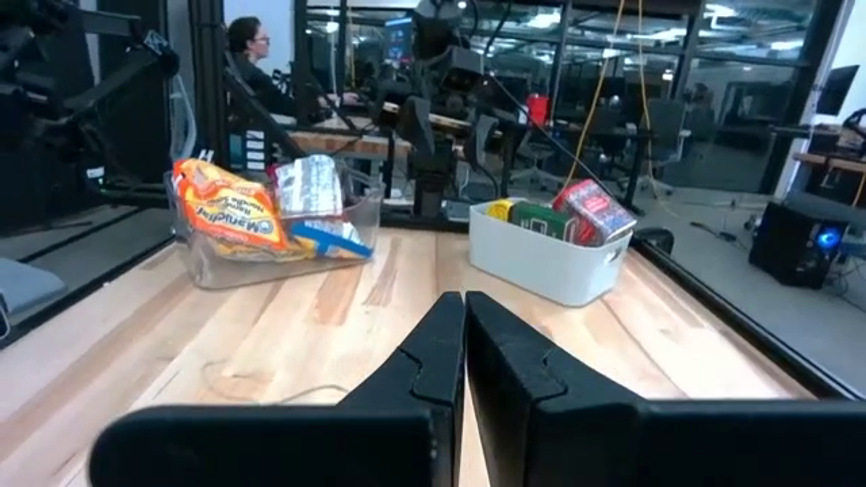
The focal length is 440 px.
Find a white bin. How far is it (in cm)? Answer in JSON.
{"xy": [570, 272], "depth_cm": 52.2}
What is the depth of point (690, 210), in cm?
460.3
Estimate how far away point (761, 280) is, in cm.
297.9
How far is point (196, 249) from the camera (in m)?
0.496
